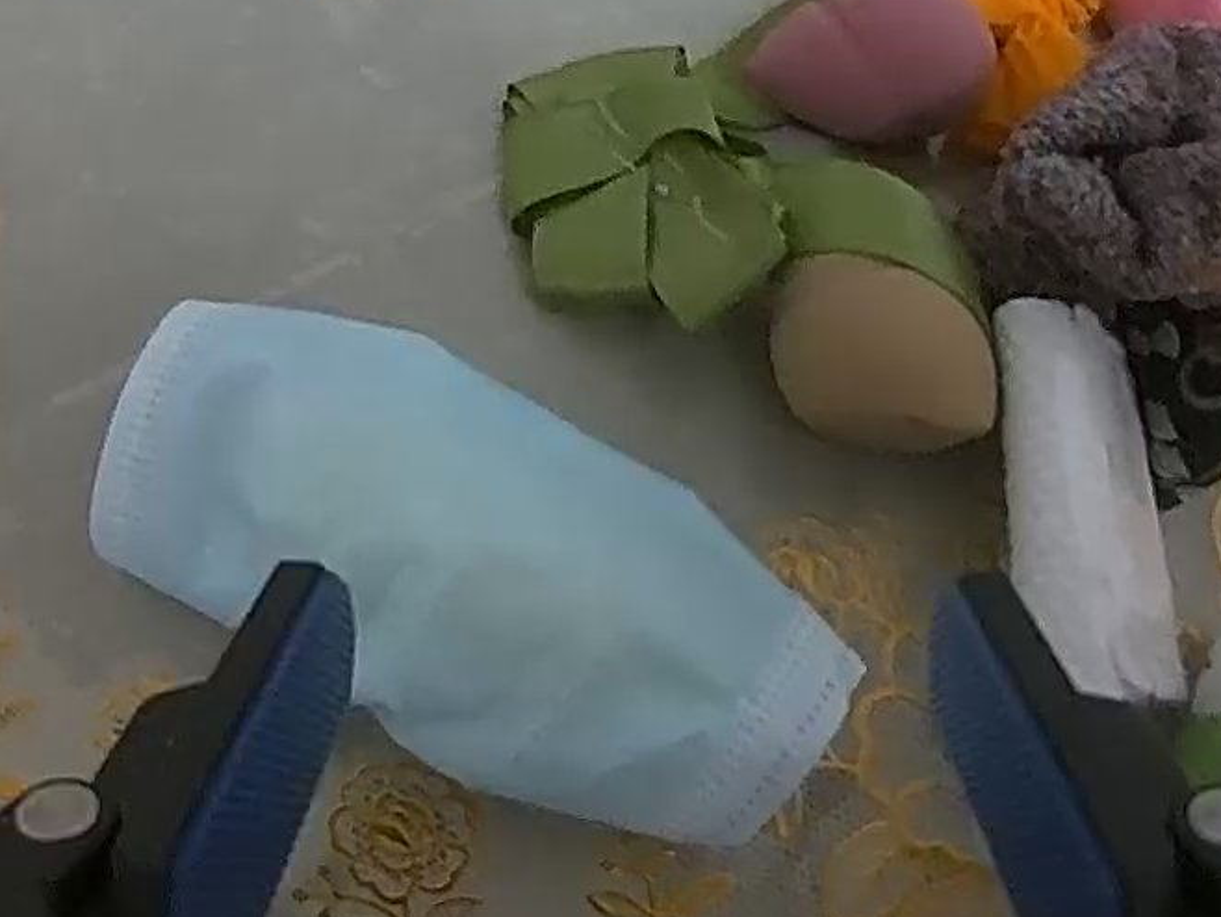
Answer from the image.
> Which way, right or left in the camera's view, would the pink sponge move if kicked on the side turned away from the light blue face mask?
left
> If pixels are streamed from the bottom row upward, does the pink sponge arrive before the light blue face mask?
no
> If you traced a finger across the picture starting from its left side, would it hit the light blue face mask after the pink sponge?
no
